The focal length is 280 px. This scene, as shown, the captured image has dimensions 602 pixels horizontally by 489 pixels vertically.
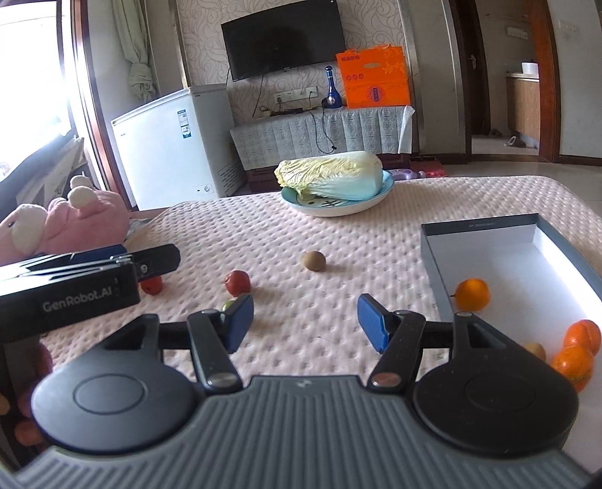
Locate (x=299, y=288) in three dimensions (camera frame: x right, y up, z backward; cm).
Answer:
(-0.7, -6.5, -31.0)

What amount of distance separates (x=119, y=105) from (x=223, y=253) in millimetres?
2373

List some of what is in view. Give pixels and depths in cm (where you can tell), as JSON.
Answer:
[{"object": "grey box", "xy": [481, 225], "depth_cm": 28.6}, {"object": "pink plush toy", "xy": [75, 222], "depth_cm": 39.6}, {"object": "brown fruit", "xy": [313, 260], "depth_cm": 32.7}, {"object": "green fruit", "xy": [227, 304]}, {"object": "red fruit", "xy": [237, 282], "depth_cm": 30.4}]

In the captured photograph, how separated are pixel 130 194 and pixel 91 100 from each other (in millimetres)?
918

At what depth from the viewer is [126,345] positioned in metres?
0.067

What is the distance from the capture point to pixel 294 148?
1802 millimetres

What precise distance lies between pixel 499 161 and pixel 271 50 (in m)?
2.086

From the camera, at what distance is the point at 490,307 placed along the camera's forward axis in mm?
216

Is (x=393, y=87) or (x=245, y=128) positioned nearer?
(x=393, y=87)

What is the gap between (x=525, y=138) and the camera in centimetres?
226.8

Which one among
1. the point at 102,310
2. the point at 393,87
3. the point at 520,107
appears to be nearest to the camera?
the point at 102,310

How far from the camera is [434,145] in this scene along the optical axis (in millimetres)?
1927

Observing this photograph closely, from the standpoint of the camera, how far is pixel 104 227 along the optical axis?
1.405 feet

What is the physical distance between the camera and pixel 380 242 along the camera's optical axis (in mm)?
361

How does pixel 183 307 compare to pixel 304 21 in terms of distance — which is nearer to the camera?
pixel 183 307

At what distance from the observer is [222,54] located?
1906 mm

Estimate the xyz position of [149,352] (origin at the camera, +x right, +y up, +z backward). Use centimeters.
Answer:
(-4.1, -3.2, -6.1)

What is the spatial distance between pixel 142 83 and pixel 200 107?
1033 millimetres
